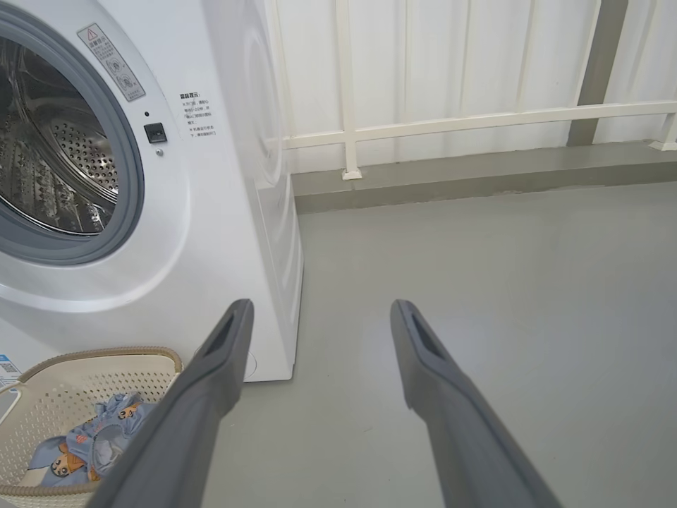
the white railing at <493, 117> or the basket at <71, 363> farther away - The white railing
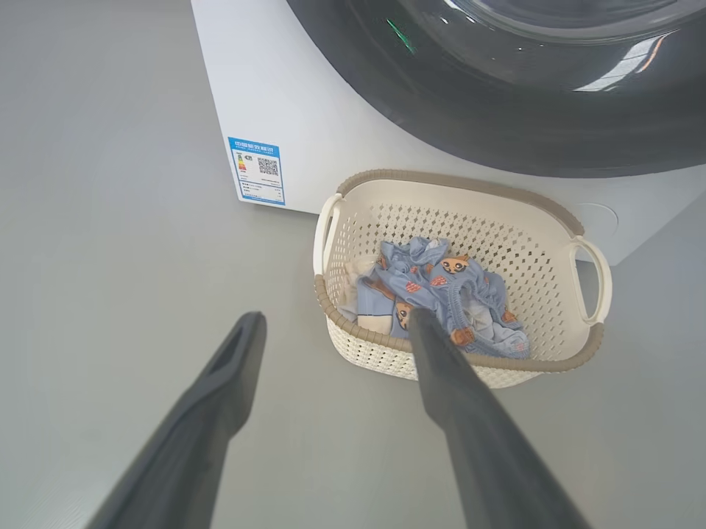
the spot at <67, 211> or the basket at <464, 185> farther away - The spot at <67, 211>
